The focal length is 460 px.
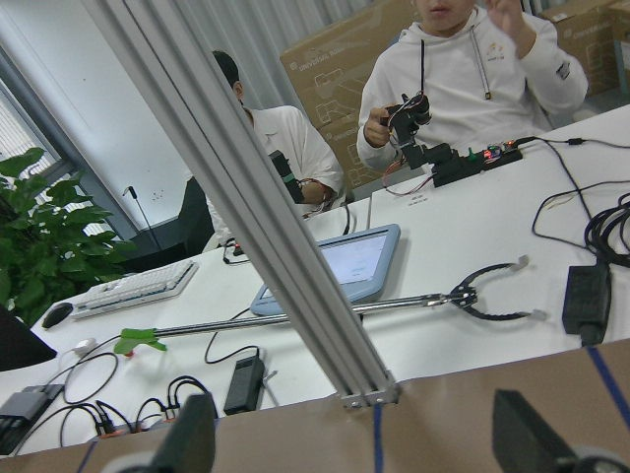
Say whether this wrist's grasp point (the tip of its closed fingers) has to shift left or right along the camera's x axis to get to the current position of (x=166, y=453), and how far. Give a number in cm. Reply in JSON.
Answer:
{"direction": "left", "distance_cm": 4.8}

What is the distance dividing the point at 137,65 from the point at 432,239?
2.180 feet

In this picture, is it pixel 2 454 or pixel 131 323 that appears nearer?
pixel 2 454

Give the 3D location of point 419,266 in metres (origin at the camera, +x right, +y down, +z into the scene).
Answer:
(0.189, 0.055, 0.841)

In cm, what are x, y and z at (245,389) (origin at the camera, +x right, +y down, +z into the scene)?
(-11.5, 24.6, 73.5)

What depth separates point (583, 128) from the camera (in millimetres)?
982

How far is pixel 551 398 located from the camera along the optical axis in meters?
0.452

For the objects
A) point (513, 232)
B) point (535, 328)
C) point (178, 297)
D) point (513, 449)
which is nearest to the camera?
point (513, 449)

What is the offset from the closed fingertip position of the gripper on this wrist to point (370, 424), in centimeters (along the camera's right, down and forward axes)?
(4.9, 15.5, 35.8)

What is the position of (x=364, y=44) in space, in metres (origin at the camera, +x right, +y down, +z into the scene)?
(0.269, -1.083, 2.587)

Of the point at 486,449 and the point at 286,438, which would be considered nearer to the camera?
the point at 486,449

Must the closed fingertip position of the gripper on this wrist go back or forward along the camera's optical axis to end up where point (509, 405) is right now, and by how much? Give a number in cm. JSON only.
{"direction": "back", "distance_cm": 2.8}

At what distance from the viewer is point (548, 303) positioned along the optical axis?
644 mm

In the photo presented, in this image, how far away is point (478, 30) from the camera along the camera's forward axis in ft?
4.142

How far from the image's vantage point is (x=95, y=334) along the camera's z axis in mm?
1217

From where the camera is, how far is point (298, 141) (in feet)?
4.845

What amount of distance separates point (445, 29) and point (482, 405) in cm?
112.0

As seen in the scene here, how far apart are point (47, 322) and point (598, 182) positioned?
150.6 cm

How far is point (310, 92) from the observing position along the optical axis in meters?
2.728

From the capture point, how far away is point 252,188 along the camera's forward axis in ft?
1.308

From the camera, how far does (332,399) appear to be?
1.868ft

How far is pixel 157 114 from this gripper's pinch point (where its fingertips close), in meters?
0.296

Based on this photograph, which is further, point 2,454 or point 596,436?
point 2,454

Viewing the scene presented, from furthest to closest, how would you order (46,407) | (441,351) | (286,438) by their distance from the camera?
(46,407) → (441,351) → (286,438)

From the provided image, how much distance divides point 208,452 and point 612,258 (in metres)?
0.674

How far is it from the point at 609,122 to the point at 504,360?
2.113 ft

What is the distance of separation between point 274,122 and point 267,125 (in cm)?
2.5
